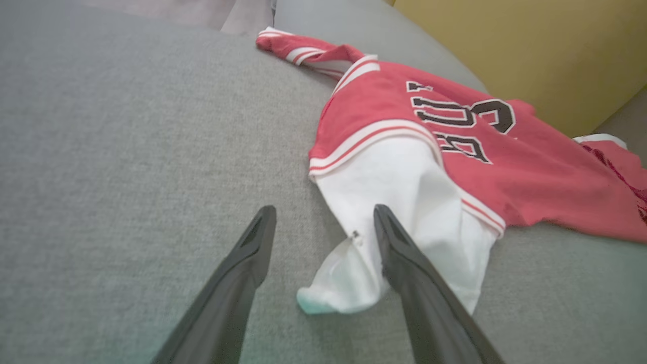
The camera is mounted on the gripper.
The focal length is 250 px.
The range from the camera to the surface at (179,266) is 10.1 centimeters.
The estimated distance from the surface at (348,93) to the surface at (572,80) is 72.8 centimeters.
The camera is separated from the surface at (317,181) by 13.7 centimeters.
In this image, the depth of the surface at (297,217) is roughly 13.2 centimeters.
